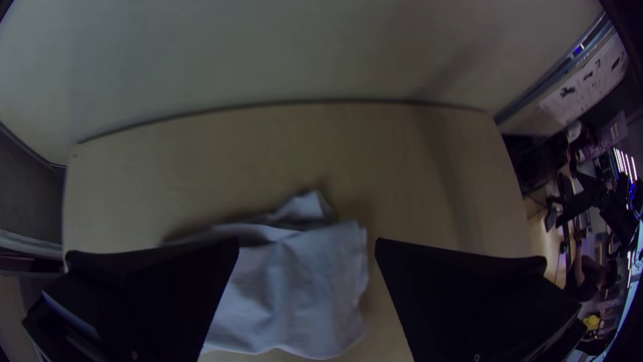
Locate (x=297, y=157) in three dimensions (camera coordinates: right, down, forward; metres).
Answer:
(-0.016, -0.044, 0.392)

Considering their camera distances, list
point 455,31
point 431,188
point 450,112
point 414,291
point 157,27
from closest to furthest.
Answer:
point 414,291
point 157,27
point 455,31
point 431,188
point 450,112

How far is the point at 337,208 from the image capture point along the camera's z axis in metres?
0.378

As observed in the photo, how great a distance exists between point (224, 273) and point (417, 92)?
55.7cm

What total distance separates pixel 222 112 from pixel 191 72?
0.101m

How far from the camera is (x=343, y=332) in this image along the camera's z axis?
31.2cm

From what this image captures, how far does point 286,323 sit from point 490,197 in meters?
0.571

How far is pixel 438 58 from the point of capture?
1.209ft

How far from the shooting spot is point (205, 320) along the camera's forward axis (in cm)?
6.9

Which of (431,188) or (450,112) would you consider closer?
(431,188)

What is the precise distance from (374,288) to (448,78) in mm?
486

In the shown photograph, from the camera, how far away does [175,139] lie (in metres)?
0.357

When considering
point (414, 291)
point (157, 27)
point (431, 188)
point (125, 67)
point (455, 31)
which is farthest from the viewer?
point (431, 188)

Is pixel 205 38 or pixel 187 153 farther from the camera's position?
pixel 187 153

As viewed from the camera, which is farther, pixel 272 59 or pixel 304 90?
pixel 304 90

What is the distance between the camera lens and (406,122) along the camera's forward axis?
0.476m

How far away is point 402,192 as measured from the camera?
41.4 centimetres

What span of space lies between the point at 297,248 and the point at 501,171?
64.0 cm

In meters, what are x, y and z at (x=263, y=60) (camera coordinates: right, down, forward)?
(-0.071, -0.201, 0.335)

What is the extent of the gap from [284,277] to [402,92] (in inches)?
17.97

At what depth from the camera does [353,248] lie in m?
0.353

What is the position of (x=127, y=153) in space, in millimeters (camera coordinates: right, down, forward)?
(-331, -57, 330)

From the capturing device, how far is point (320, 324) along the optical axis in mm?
310
